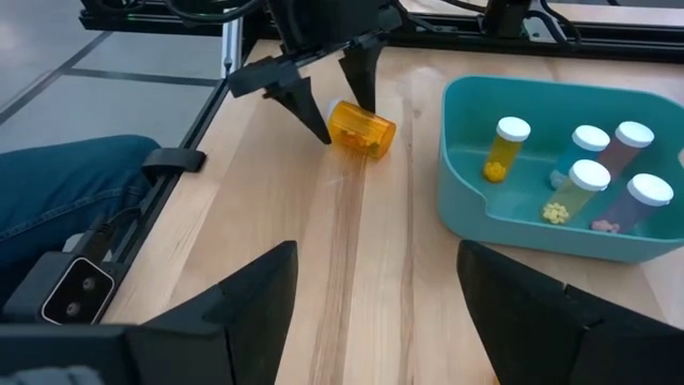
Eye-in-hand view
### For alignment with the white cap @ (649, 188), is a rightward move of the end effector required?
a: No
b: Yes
b

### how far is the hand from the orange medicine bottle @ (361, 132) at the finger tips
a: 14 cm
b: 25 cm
b

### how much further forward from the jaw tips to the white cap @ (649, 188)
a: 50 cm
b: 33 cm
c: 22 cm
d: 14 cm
d

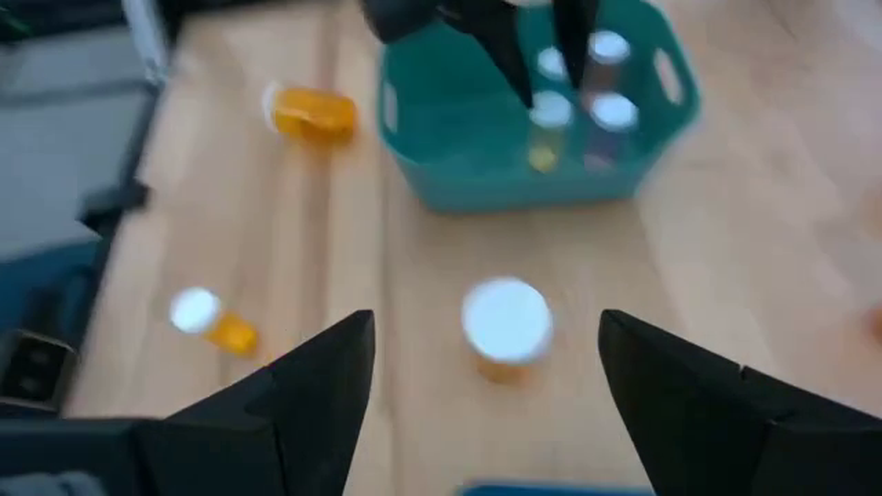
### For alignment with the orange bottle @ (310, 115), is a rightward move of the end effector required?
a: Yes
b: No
b

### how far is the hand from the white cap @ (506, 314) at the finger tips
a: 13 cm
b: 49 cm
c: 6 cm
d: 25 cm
a

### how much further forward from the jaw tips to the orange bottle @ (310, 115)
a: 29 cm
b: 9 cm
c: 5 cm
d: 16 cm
a

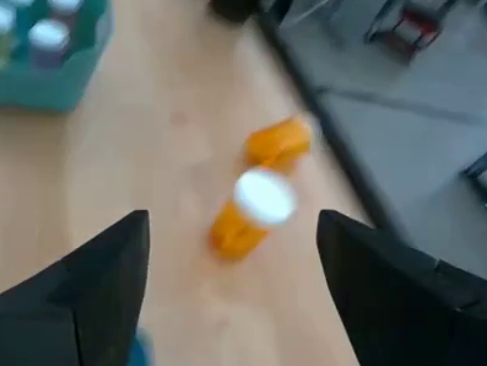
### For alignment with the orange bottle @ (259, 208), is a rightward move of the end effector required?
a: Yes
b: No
a

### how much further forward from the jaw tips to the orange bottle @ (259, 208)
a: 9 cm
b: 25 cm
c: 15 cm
c

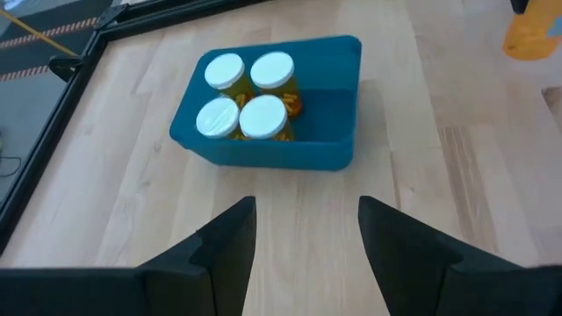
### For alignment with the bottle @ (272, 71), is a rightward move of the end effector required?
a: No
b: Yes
a

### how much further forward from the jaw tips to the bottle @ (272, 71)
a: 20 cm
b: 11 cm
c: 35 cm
a

